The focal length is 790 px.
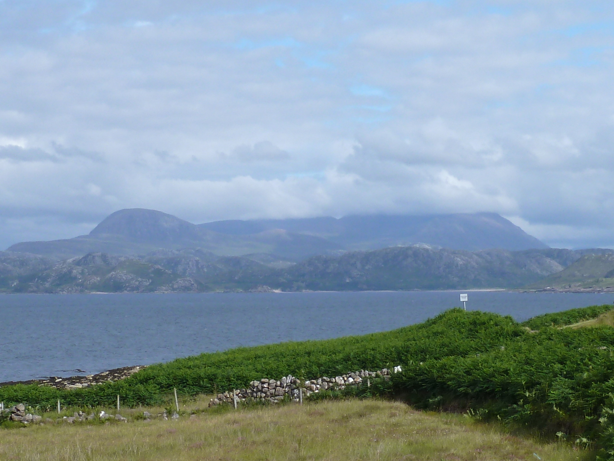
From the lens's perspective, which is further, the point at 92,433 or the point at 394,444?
the point at 92,433

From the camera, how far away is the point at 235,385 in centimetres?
4257

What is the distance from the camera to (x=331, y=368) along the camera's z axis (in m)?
43.1

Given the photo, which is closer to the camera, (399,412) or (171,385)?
(399,412)

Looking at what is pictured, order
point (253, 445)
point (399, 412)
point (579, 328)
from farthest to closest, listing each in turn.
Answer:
point (579, 328) → point (399, 412) → point (253, 445)

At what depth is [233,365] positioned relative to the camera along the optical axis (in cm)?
4557

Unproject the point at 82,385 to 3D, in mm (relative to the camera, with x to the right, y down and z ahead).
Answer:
(-14885, 10389, 52111)

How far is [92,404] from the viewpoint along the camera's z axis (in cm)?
4070

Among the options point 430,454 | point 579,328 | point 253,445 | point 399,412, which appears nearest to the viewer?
point 430,454

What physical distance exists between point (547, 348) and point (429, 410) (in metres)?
5.05

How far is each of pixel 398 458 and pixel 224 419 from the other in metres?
13.3

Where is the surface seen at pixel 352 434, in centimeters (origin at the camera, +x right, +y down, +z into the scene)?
(139, 629, 2395)

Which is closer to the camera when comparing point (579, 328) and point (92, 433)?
point (92, 433)

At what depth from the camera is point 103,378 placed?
57494mm

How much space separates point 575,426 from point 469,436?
294 cm

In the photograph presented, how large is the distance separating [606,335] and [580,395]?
38.5 ft

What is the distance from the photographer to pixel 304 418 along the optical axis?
29.1 metres

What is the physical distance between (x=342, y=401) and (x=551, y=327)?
70.9 feet

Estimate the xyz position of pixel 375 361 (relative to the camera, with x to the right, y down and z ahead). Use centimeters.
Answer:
(375, 720, 4290)

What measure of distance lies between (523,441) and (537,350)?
9372mm

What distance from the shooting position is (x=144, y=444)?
24714mm

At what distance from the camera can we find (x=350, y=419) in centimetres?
2789

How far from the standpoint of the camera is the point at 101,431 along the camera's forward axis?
30.1m
